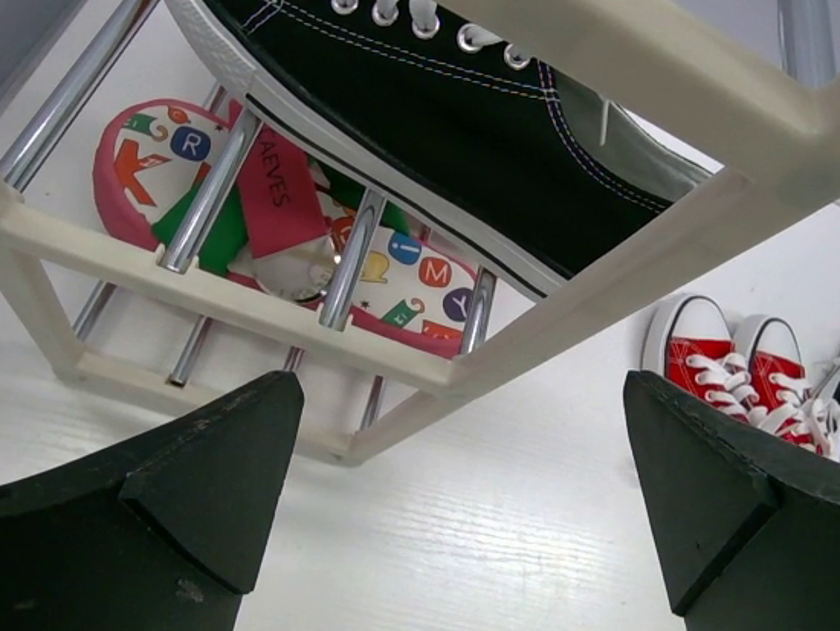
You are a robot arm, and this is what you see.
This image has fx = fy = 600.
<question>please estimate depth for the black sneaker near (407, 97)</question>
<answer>Roughly 21.0 cm</answer>
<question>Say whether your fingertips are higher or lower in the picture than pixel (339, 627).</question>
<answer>Higher</answer>
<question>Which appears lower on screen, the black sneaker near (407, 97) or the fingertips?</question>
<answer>The fingertips</answer>
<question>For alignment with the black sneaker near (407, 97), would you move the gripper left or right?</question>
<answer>Left</answer>
